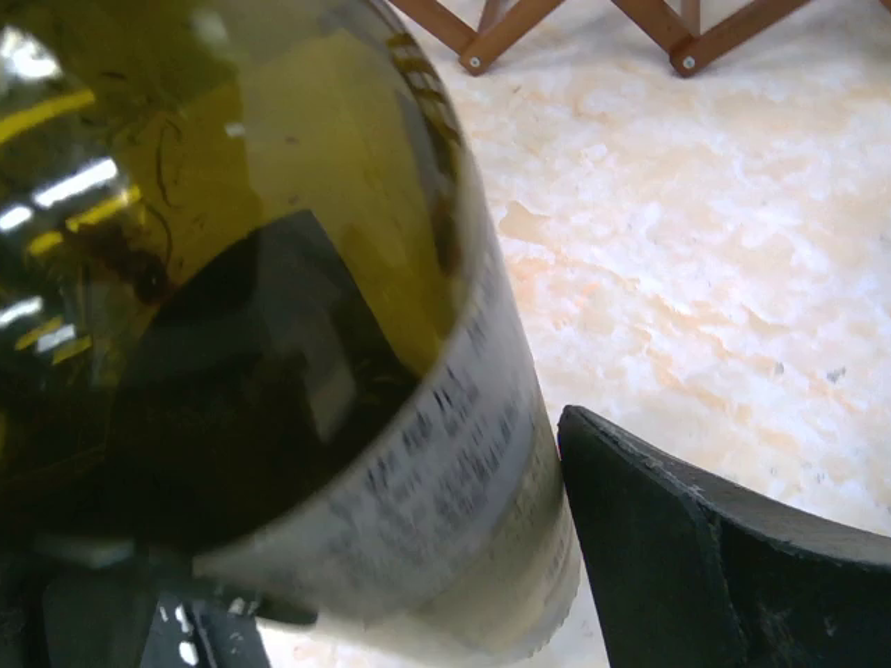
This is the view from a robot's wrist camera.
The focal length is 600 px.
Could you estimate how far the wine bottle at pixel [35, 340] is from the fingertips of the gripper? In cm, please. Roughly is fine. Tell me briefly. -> The wine bottle at pixel [35, 340] is 10 cm away.
